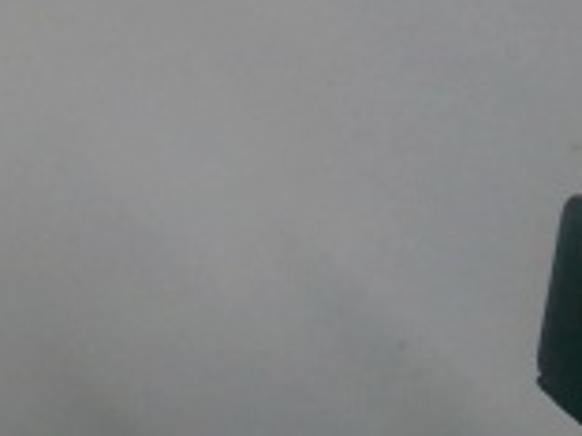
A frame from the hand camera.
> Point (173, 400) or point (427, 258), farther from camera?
Point (427, 258).
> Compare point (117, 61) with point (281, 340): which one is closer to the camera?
Point (281, 340).
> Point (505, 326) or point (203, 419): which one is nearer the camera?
Point (203, 419).
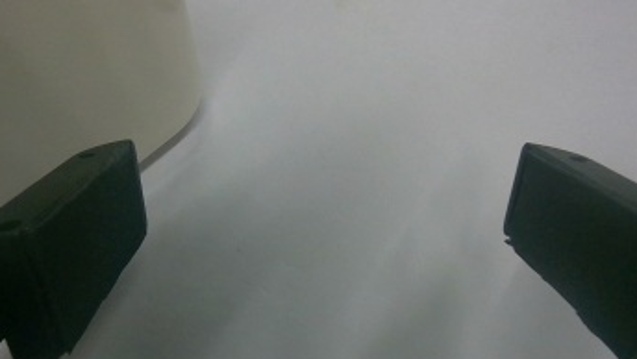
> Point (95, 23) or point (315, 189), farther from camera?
Point (315, 189).
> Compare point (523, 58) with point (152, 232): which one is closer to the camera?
Point (152, 232).
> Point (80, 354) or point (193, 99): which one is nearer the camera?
Point (80, 354).
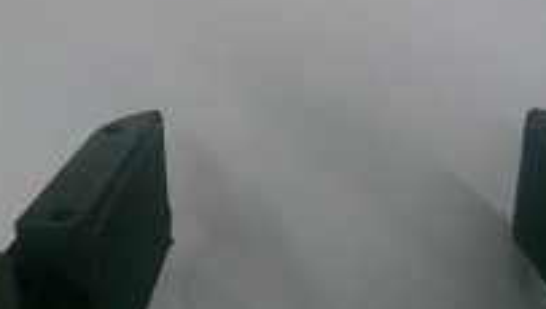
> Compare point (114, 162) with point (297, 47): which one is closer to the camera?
Point (114, 162).
